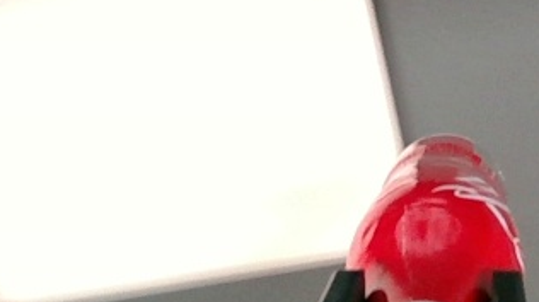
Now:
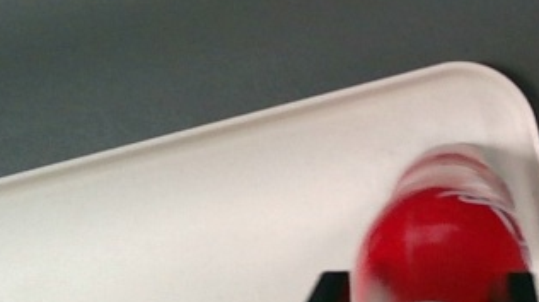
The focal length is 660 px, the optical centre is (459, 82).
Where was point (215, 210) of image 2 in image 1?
[166, 1]
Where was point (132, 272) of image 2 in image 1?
[114, 38]
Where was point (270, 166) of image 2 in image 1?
out of view
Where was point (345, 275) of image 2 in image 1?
on the gripper
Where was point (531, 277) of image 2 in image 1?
on the gripper
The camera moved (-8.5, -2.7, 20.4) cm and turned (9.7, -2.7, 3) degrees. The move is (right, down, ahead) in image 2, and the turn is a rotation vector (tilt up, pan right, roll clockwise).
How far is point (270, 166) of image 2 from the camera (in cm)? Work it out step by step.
In image 1: out of view, so can't triangulate
Estimated depth ~ 31.6 cm
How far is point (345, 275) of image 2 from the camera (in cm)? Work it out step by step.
In image 1: it moves with the camera, so can't triangulate
Estimated depth ~ 15.0 cm
